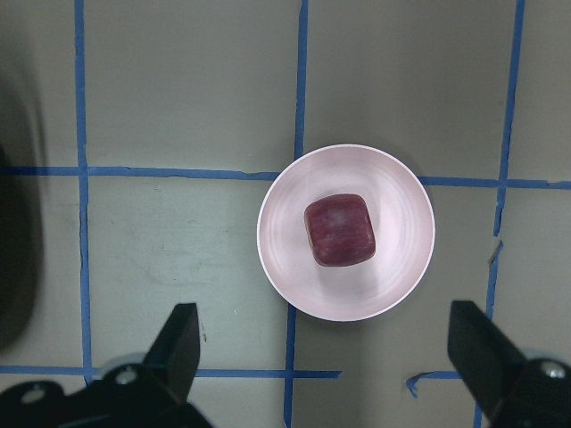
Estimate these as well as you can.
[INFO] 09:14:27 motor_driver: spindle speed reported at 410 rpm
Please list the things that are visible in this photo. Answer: The photo shows a plate with a dark red block on it, lines of tape on a flat surface, two black gripper fingers and part of a dark object at the left edge.
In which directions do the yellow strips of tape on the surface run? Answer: The strips of tape are blue rather than yellow, and they run both across and up and down the photo.
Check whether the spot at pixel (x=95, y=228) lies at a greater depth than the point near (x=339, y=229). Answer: Yes.
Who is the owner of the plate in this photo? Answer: The photo does not show who owns the plate.
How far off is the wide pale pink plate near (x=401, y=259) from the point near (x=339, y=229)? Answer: 11.9 centimeters.
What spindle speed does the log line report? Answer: 410 rpm
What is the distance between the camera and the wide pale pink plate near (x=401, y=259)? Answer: 47.6 centimeters.
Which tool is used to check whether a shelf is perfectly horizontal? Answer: A spirit level
